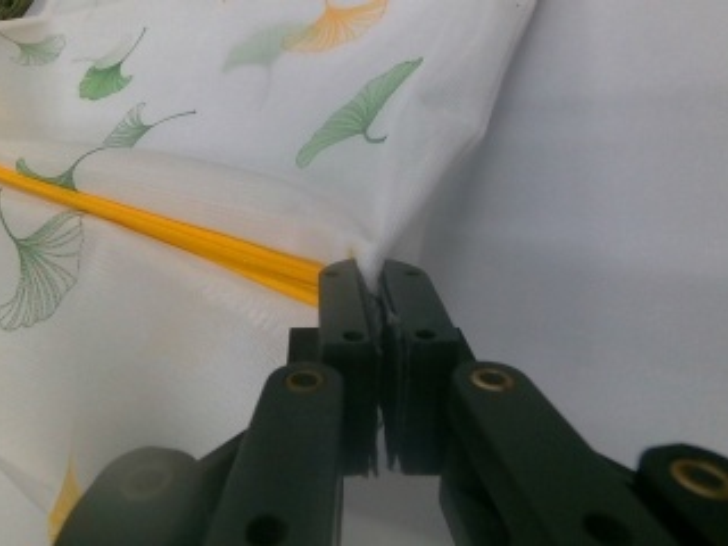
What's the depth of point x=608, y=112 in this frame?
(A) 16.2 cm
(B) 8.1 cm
A
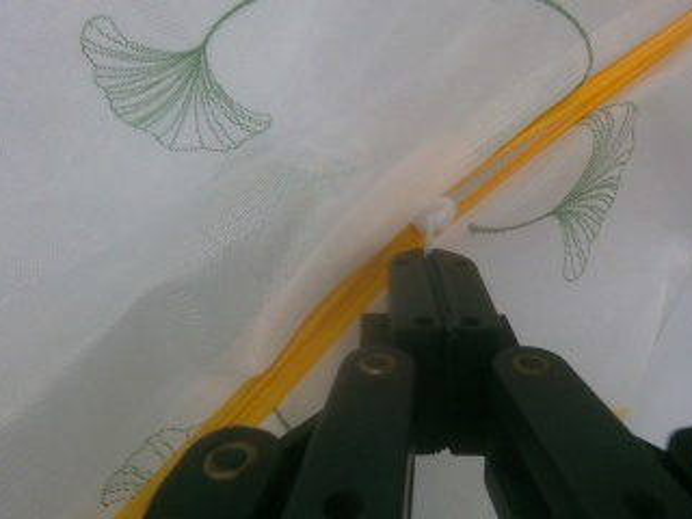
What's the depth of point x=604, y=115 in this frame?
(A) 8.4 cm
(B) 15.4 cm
B
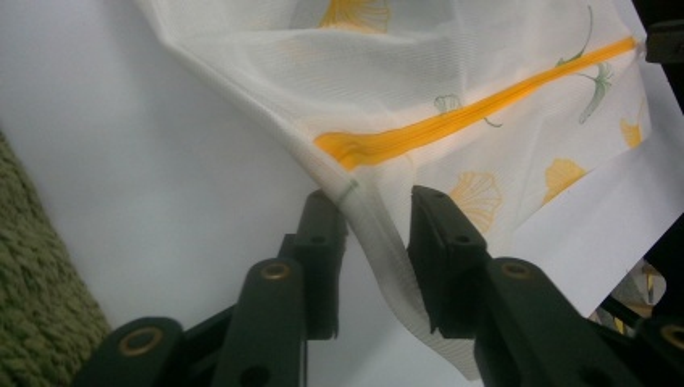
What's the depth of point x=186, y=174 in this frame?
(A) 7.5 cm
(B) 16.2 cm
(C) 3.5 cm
B
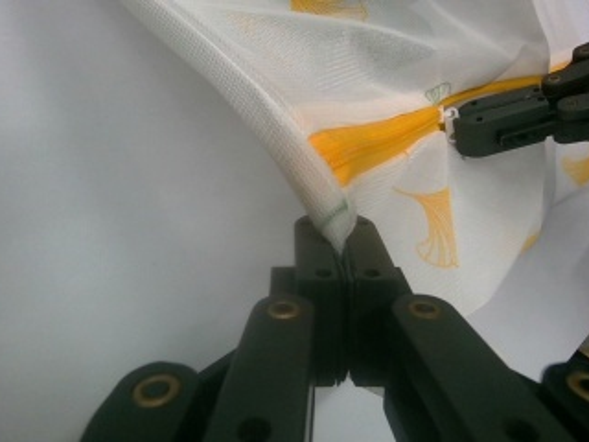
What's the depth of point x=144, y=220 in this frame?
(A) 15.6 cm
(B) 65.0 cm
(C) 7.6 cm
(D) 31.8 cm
A
